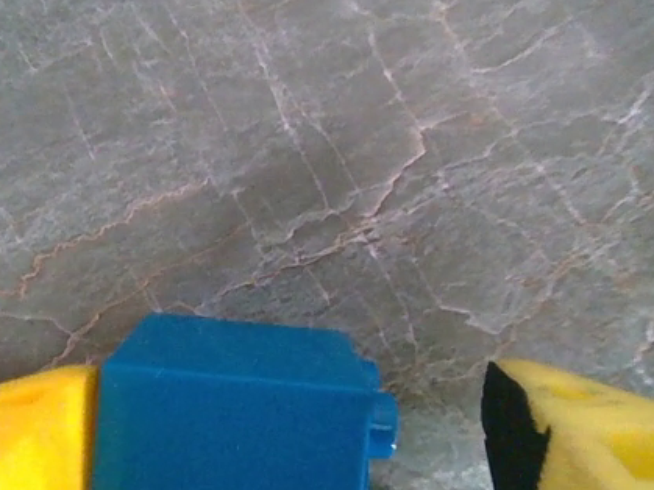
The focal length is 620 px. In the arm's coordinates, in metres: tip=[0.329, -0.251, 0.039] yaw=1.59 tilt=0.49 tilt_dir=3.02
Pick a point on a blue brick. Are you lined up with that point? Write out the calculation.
Blue brick: at (242, 429)
Going straight down, the gripper lands at: (288, 394)
Error right in the image ≈ -0.006 m
Error up in the image ≈ -0.002 m
Image right, in the arm's axes = (cos(yaw), sin(yaw)) = (cos(1.59), sin(1.59)) = (-0.019, 1.000)
Image up, in the arm's axes = (-sin(yaw), cos(yaw)) = (-1.000, -0.019)
Move = error right * image right + error up * image up = -0.006 * (-0.019, 1.000) + (-0.002) * (-1.000, -0.019) = (0.002, -0.006) m
Target = tip + move = (0.329, -0.251) + (0.002, -0.006) = (0.331, -0.257) m
Distance to move = sqrt(0.002^2 + (-0.006)^2) = 0.006 m
Lined up (within 0.02 m)? 0.006 < 0.02, so yes
